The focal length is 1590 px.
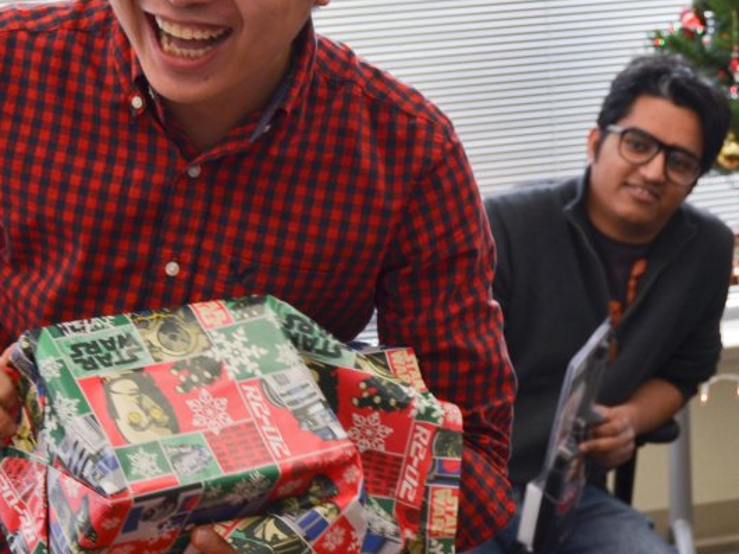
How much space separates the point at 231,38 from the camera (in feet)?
4.31

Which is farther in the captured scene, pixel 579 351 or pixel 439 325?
pixel 579 351

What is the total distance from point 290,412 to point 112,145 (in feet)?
1.05

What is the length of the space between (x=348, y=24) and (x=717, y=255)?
55.2 inches

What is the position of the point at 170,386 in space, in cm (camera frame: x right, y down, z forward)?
(-15, 8, 121)

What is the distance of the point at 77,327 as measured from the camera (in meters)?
1.24

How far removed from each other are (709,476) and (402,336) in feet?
9.63

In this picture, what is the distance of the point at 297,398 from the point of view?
1243 mm

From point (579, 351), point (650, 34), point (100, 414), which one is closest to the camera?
point (100, 414)

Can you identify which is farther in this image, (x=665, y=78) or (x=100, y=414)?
(x=665, y=78)

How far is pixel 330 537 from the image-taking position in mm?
1223

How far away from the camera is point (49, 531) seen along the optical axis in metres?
1.20

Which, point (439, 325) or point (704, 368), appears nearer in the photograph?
point (439, 325)

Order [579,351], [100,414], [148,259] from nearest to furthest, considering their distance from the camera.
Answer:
[100,414]
[148,259]
[579,351]

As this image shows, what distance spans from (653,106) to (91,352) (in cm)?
179

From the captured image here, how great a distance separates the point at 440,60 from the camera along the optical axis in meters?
4.11

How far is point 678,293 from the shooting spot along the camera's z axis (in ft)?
9.44

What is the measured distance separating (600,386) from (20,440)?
1696 mm

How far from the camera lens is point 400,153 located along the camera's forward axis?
1.44 metres

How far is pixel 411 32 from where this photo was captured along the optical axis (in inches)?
160

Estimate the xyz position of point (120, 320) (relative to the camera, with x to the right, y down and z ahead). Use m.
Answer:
(-0.20, 0.04, 1.26)

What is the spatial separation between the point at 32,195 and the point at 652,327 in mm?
1696

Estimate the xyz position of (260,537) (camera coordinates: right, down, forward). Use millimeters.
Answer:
(-82, 196, 1198)
